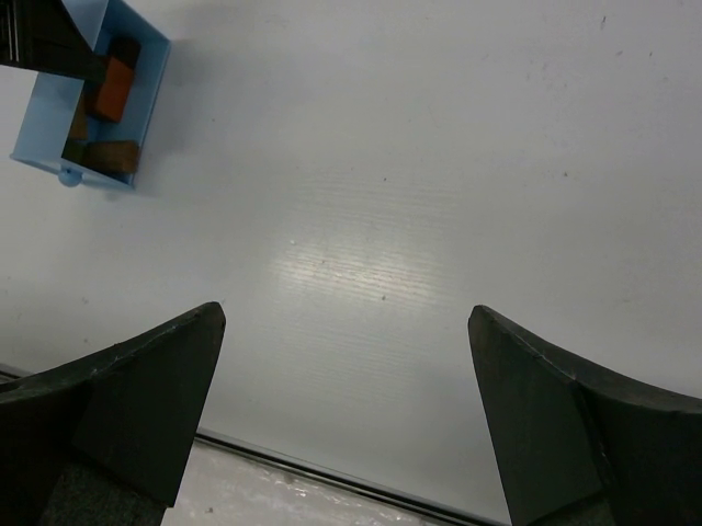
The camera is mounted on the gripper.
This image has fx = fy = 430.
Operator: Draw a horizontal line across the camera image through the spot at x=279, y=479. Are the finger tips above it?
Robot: yes
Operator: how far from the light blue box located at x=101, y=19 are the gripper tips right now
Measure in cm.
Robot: 38.9 cm
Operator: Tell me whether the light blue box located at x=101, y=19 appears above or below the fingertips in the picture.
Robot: above
